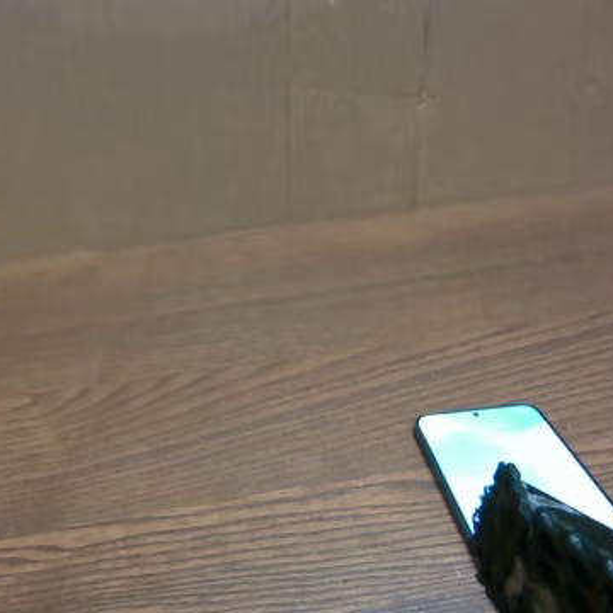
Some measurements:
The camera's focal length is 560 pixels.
[request] Quick one: is the phone near (x=472, y=440) leftward of the tool tip?
[reply] no
[request] How far forward of the tool tip is the phone near (x=472, y=440), along the tool axis? Round it.
[reply] 0.18 m
